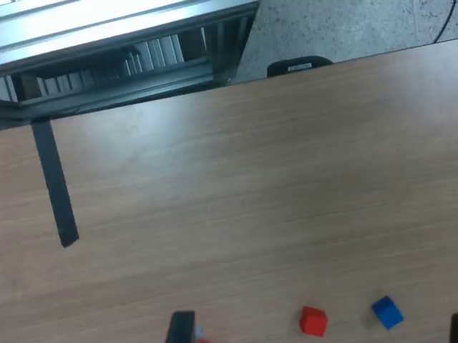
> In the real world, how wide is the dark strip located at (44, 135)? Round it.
Roughly 2 centimeters.
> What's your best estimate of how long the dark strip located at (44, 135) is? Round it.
About 16 centimeters, I think.
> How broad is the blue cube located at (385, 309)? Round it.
Around 3 centimeters, I'd say.
